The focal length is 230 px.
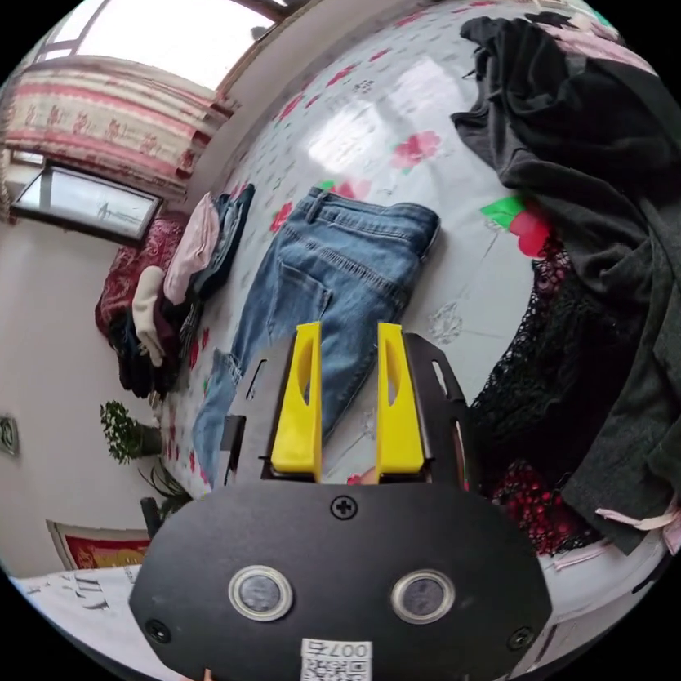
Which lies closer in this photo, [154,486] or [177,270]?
[177,270]

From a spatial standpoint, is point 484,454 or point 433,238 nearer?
point 484,454

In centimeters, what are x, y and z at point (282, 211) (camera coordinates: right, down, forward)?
(-13.1, -29.3, 46.4)

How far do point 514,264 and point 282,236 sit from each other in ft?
1.02

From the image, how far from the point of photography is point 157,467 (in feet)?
3.99

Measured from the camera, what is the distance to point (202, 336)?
72.6 cm

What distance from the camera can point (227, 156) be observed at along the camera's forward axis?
1175mm

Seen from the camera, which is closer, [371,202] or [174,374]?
[371,202]

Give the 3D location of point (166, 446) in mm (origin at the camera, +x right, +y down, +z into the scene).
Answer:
(-1025, 642, 1048)

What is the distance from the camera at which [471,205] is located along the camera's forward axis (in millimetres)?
189

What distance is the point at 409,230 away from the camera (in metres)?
0.21

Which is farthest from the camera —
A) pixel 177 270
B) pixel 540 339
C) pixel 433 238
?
pixel 177 270

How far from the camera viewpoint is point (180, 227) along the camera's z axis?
144.6cm

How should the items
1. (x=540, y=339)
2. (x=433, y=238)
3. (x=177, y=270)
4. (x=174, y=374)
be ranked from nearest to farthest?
1. (x=540, y=339)
2. (x=433, y=238)
3. (x=177, y=270)
4. (x=174, y=374)

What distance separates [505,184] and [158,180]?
2.02 m

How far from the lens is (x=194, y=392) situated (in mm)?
693

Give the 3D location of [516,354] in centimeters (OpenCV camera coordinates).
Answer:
(13.1, 1.2, 14.2)

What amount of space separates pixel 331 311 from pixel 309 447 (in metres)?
0.19

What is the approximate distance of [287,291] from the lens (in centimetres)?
32.3

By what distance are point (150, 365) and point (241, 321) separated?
815mm

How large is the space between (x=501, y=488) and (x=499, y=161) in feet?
0.95

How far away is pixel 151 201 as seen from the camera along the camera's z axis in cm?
131.1

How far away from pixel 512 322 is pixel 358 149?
1.257ft
